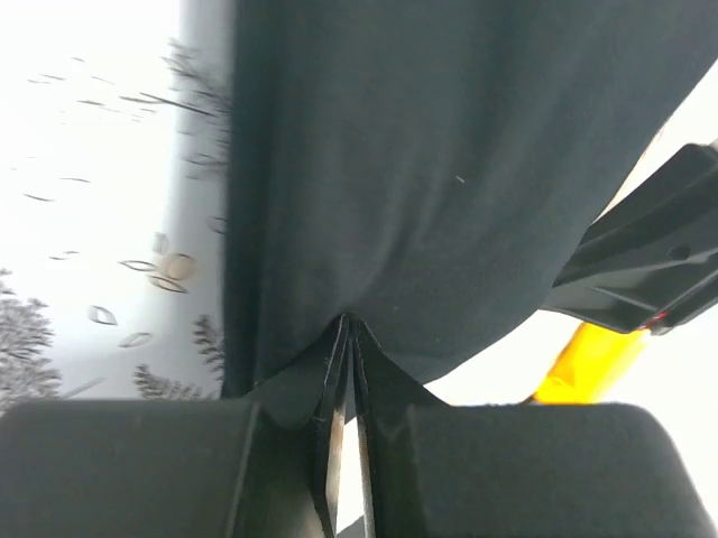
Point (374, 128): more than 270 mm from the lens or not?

no

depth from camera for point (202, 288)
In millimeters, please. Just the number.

112

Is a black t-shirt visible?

yes

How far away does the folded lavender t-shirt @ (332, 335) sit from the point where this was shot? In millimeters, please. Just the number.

not found

